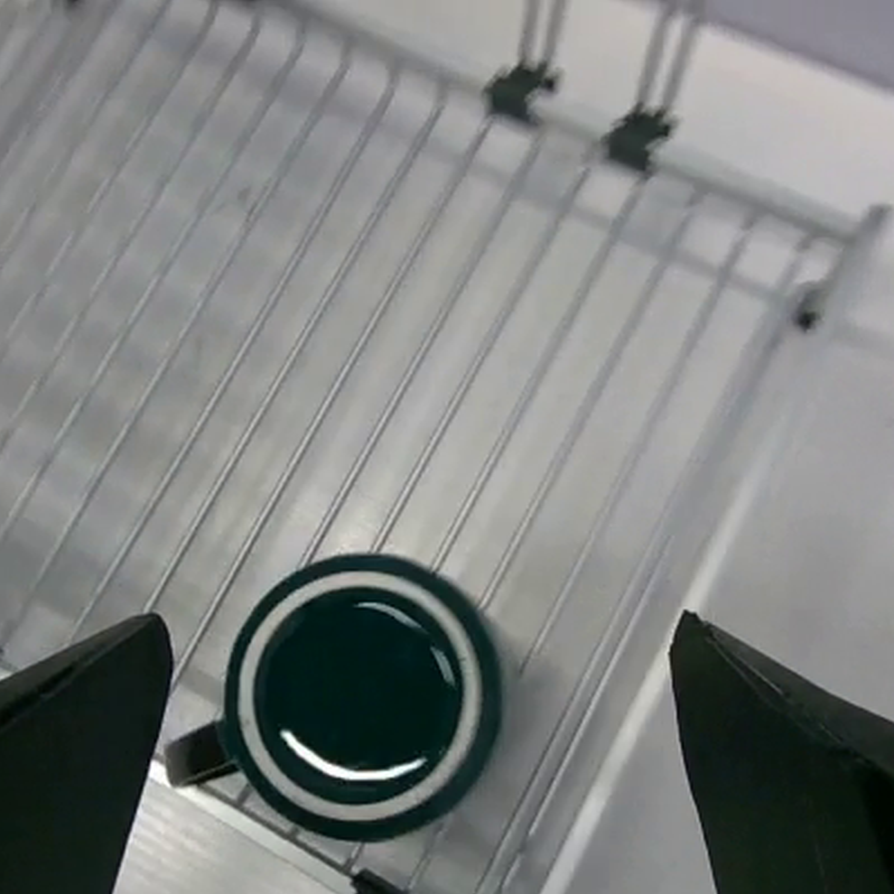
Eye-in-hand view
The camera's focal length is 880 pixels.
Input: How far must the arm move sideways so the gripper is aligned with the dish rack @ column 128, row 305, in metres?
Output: Left by 0.150 metres.
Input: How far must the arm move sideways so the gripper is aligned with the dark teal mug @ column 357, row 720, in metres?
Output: Left by 0.020 metres.
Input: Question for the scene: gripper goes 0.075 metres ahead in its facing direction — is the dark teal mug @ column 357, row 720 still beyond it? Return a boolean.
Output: False
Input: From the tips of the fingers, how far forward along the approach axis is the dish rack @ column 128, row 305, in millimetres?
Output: 271 millimetres.
